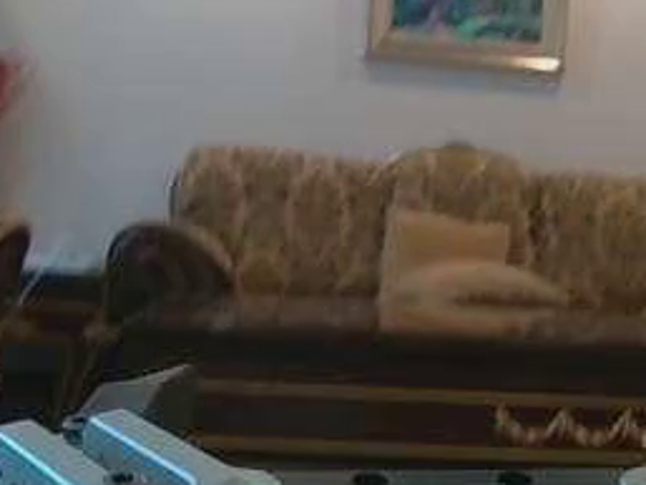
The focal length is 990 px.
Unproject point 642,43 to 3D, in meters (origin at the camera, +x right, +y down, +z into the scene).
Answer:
(1.309, -0.812, 3.939)

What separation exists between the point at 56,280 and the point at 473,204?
149.5 centimetres

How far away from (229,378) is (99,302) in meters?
1.406

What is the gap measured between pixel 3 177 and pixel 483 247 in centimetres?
182.6

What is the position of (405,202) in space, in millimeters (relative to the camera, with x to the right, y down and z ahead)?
(308, -150, 3601)

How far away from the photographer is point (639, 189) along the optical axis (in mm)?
3636

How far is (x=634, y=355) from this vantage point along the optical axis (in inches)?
67.05

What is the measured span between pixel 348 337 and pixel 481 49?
8.185 feet

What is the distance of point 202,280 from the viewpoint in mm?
2936

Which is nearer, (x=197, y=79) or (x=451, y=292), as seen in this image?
(x=451, y=292)

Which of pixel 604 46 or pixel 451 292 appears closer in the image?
pixel 451 292

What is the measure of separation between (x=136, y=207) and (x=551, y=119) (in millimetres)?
1668

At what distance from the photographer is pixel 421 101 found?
12.802ft

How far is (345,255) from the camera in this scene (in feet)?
11.589

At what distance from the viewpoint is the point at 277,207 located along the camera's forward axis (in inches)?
139.90

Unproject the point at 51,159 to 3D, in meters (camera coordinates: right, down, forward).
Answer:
(-1.030, -0.322, 3.825)

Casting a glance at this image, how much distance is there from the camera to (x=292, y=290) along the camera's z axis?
3.487 metres

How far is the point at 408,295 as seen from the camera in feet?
10.073

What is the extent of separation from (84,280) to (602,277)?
5.905 ft

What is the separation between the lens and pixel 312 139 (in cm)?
387.9
